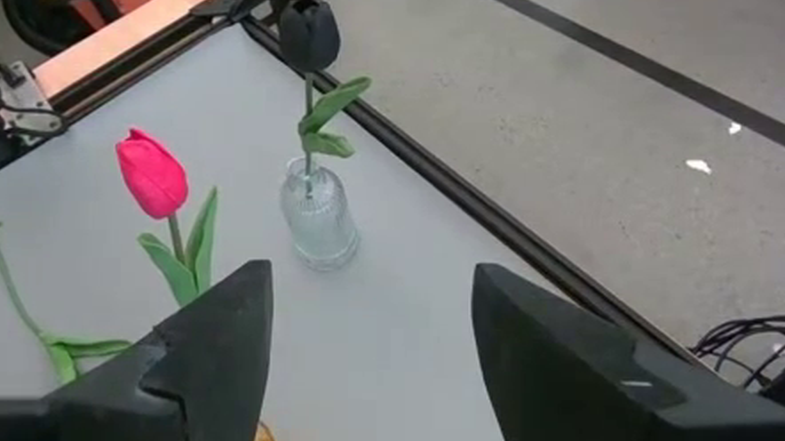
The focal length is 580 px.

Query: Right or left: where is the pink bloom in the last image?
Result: left
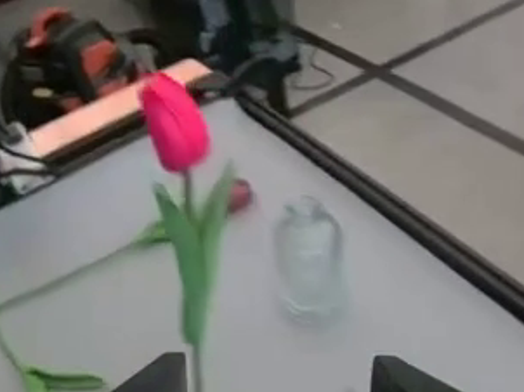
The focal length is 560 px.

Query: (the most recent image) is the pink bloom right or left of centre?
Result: left
